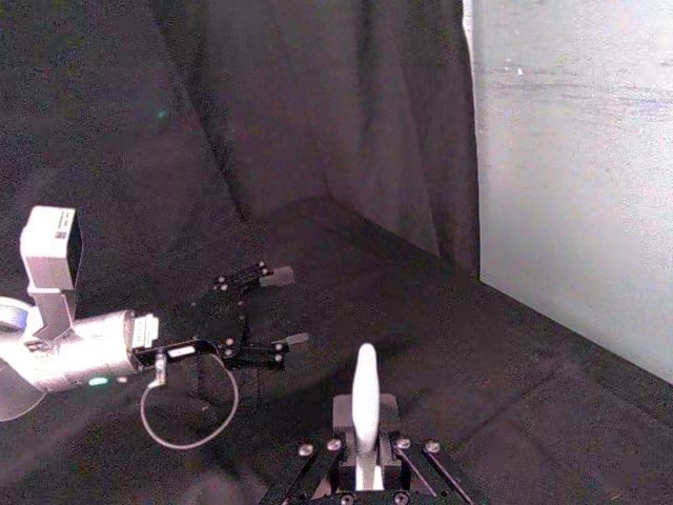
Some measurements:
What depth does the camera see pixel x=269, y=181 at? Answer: 84.2 cm
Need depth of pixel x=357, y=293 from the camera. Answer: 56.9 cm
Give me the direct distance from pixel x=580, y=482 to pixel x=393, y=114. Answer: 67.5 cm
